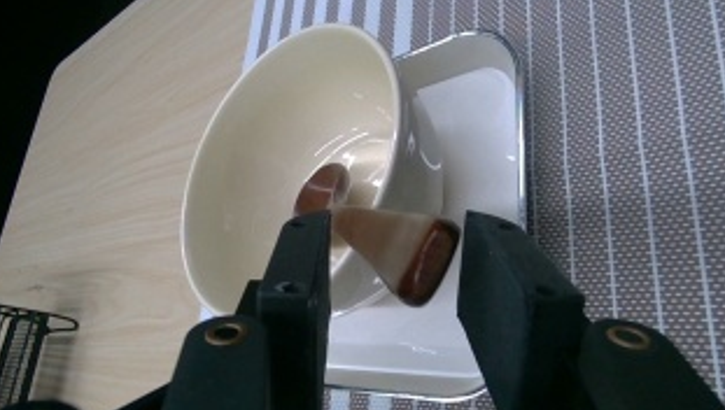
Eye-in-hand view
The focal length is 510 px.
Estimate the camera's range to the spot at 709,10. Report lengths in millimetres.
Approximately 180 millimetres
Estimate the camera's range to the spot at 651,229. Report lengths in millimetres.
Approximately 170 millimetres
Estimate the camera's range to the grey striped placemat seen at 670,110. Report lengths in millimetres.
Approximately 178 millimetres
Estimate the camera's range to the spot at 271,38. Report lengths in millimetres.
Approximately 364 millimetres
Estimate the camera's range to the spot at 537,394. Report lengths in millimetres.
Approximately 76 millimetres
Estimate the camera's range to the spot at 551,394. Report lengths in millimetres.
Approximately 76 millimetres
